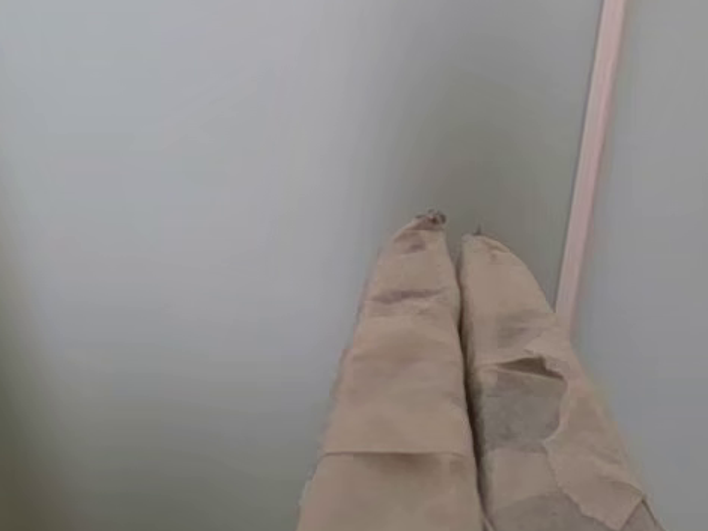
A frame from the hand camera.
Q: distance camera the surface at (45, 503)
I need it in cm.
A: 78.3
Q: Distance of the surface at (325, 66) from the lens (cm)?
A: 55.8
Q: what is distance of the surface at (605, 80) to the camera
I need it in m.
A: 0.554
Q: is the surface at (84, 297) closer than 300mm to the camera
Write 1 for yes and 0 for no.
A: 0
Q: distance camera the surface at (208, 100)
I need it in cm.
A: 57.4
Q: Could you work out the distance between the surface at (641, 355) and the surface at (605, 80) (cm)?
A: 20.7
